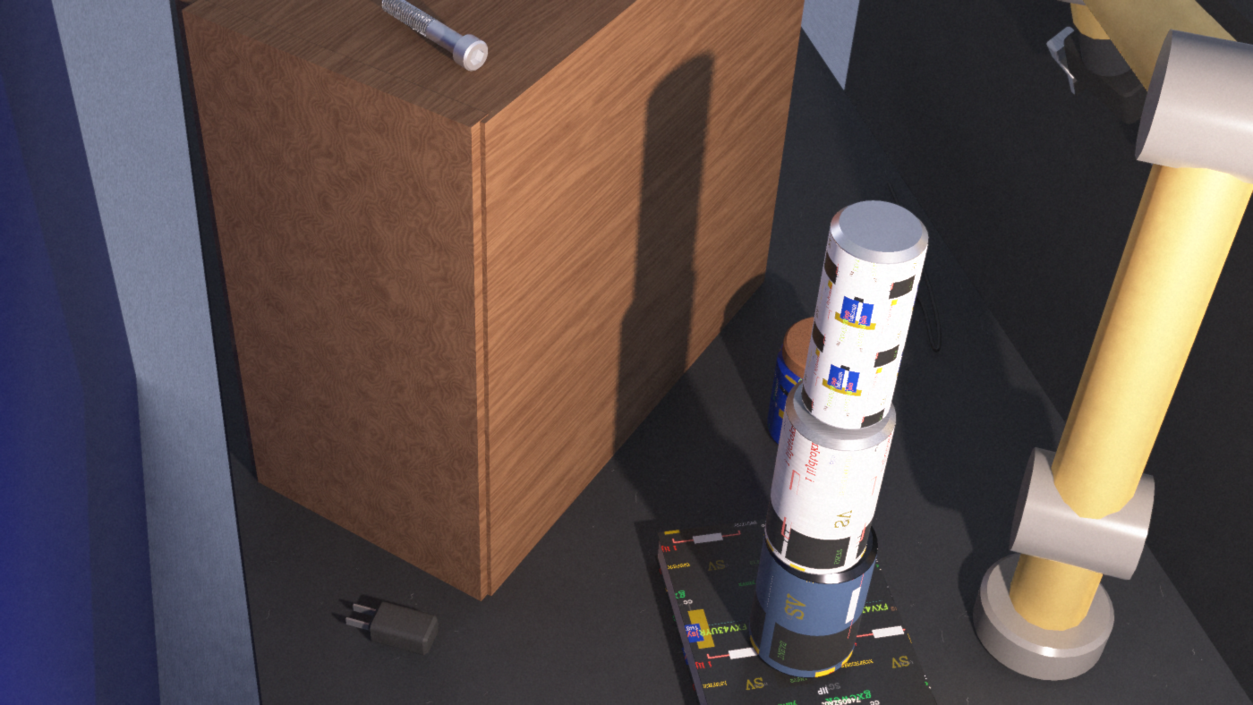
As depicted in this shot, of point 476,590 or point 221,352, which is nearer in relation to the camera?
point 476,590

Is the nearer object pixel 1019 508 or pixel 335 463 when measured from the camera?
pixel 1019 508

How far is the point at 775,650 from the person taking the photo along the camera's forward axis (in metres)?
1.055

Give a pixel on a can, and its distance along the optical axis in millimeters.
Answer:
[863, 313], 852 millimeters

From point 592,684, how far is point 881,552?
0.252m

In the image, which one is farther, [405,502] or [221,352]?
[221,352]

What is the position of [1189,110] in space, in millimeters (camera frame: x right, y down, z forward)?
(296, -127, 821)

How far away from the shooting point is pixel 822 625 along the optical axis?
1.024m

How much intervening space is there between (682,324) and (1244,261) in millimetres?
519

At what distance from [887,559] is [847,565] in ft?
0.669

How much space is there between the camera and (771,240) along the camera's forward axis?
146.2cm

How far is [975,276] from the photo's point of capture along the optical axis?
190.0 centimetres

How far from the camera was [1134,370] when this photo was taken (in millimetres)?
939

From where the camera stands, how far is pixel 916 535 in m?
1.204

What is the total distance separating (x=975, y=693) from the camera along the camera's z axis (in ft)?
3.604

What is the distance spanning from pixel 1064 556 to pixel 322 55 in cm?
57.4

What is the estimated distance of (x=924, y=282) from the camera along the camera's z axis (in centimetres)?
142.8

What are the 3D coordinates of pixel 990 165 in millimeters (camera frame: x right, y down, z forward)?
(423, -218, 1820)

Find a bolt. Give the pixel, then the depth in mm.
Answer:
[440,34], 899 mm
